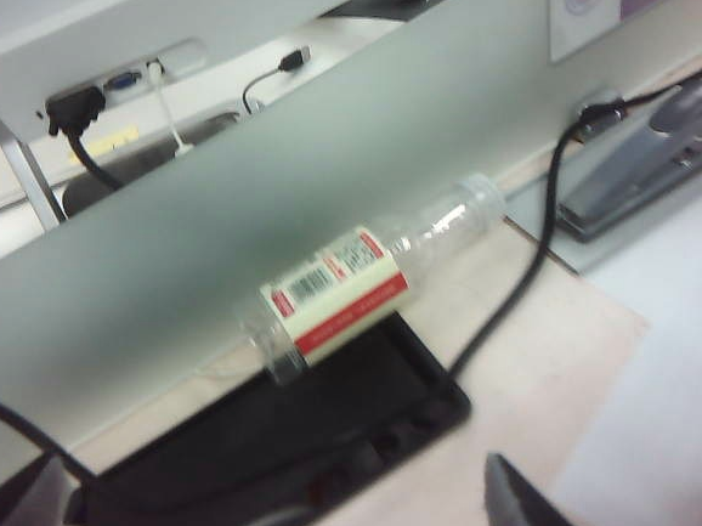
(1) How far would my fingertips travel in a straight line to get to the black tray at pixel column 326, row 423? Roughly is fine.
Solution: roughly 10 in
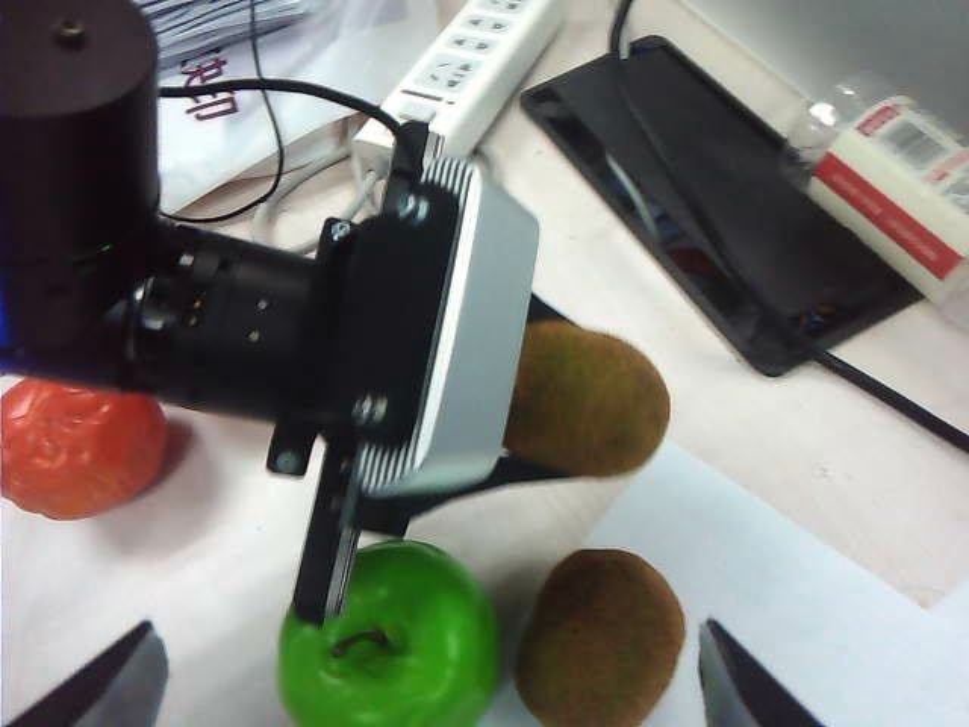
(2) How far would my fingertips travel in a straight line to get to the held kiwi? Roughly is fine.
Solution: roughly 5 in
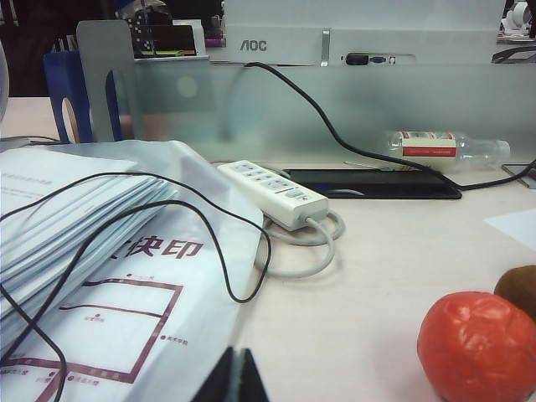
(3) How far would my fingertips travel in a straight line to get to the white power strip at pixel column 274, row 193? Roughly is fine.
Solution: roughly 15 in
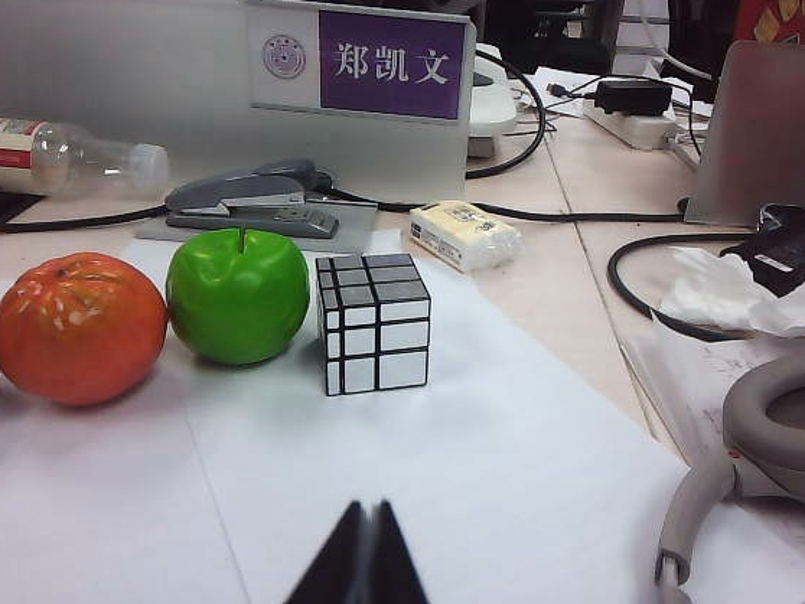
(4) How far would my fingertips travel in a straight line to get to the white paper sheet at pixel column 437, row 474? Roughly is fine.
Solution: roughly 9 in
